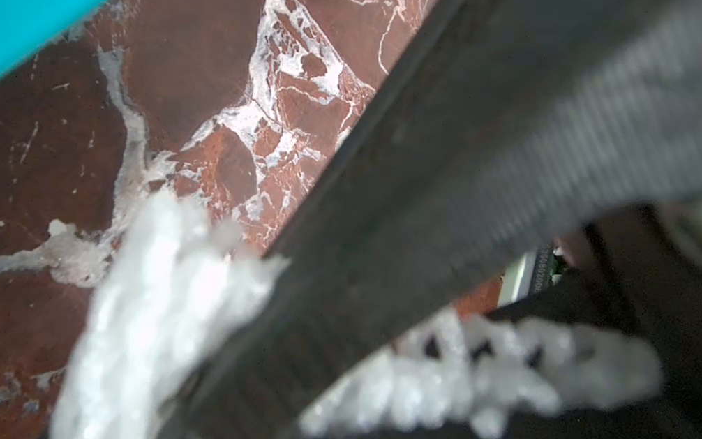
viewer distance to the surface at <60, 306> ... 138 millimeters.
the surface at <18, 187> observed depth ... 133 millimeters.
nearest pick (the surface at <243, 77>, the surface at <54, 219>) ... The surface at <54, 219>.
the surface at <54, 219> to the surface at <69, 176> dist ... 14 millimeters.
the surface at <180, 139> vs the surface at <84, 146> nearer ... The surface at <84, 146>.
